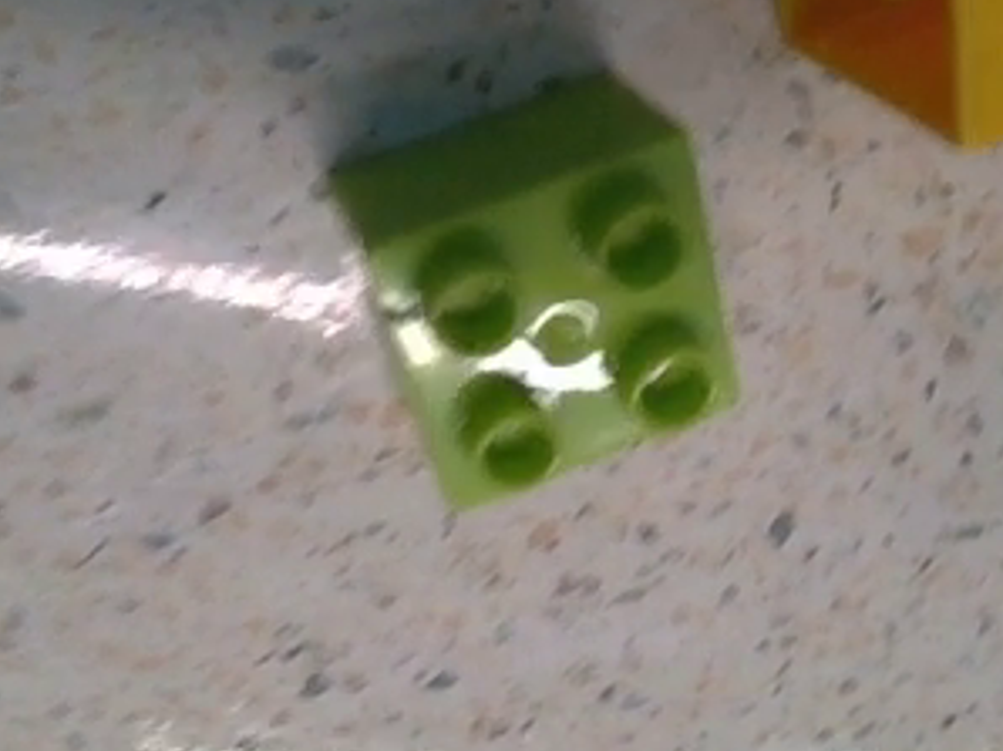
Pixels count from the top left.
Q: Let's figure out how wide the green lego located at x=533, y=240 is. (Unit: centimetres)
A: Roughly 3.1 cm.
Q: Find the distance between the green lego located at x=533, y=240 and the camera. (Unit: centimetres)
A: Roughly 11.8 cm.
